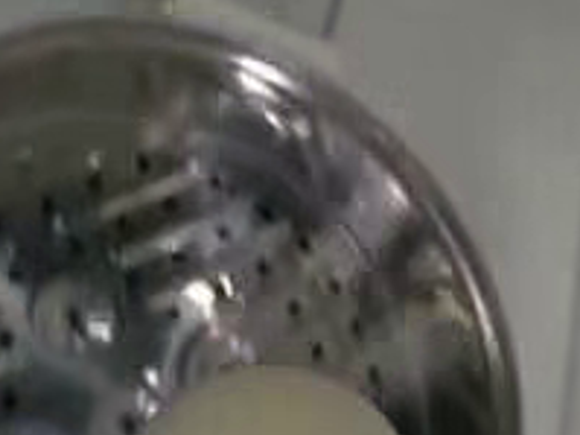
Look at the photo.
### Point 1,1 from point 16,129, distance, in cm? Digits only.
20.9

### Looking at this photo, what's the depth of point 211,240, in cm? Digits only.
43.2

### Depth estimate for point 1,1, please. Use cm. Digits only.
59.3

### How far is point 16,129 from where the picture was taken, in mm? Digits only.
416

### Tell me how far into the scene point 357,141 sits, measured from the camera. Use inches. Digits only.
15.8

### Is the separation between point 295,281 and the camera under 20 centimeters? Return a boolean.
False

